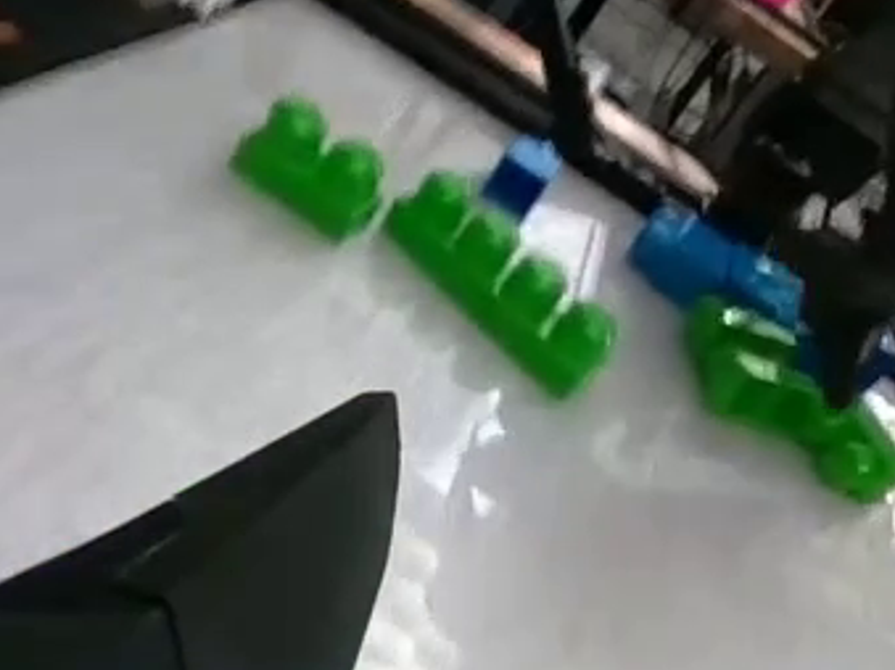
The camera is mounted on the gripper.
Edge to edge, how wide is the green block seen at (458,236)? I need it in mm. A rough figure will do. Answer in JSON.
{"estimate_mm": 40}
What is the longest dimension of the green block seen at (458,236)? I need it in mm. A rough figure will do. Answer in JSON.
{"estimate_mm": 123}
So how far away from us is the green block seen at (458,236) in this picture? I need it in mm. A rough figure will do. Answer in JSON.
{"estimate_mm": 414}
